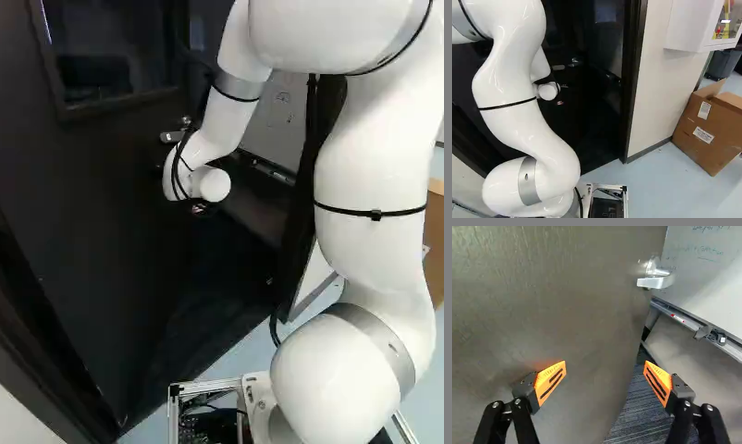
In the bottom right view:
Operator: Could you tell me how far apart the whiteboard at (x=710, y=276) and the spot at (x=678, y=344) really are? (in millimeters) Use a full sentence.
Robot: As the crow flies, the whiteboard at (x=710, y=276) to the spot at (x=678, y=344) is 619 millimeters.
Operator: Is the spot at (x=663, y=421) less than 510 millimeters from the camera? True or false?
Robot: false
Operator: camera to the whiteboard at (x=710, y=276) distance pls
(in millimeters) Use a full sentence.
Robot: The photo places the whiteboard at (x=710, y=276) at a depth of 597 millimeters.
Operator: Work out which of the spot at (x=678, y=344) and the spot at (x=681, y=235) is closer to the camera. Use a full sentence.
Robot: Weighing the spot at (x=678, y=344) against the spot at (x=681, y=235) for camera distance, the nearer is the spot at (x=681, y=235).
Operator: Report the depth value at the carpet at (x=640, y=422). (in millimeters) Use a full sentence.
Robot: From the lens, the carpet at (x=640, y=422) is about 850 millimeters away.
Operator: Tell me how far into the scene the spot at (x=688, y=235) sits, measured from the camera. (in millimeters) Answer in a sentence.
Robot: The distance from the camera to the spot at (x=688, y=235) comes out to 677 millimeters.
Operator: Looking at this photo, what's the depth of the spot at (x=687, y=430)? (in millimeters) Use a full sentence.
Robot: Measured from the camera, the spot at (x=687, y=430) is 81 millimeters away.
